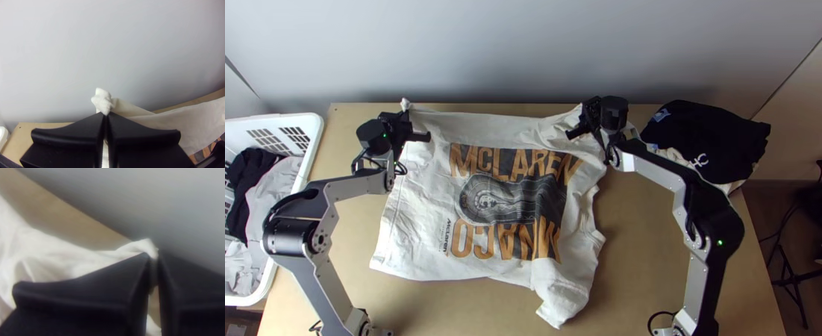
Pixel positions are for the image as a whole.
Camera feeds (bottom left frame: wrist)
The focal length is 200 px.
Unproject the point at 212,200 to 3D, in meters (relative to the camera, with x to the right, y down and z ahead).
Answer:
(0.153, -0.075, 0.267)

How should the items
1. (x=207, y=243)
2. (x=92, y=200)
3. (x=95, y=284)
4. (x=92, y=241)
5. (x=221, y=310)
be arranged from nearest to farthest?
(x=221, y=310)
(x=95, y=284)
(x=92, y=241)
(x=207, y=243)
(x=92, y=200)

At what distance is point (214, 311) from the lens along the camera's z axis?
38mm

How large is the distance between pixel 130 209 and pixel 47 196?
0.157 meters

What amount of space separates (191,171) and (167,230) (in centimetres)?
12.4

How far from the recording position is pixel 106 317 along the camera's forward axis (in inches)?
1.73

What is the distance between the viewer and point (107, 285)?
0.059 m

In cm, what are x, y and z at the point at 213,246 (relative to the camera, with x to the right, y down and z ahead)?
(17.6, -0.5, 31.9)

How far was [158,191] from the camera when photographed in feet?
1.007

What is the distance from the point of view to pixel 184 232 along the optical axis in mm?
332

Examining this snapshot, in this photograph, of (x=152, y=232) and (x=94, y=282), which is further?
(x=152, y=232)

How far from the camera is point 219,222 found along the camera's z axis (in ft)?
0.931

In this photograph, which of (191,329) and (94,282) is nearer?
(191,329)

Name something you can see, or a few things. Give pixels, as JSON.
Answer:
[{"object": "t-shirt", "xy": [11, 244]}]

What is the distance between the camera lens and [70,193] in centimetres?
42.5

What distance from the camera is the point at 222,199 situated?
257mm

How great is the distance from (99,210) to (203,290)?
37.6 cm

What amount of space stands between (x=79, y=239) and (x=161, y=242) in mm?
188
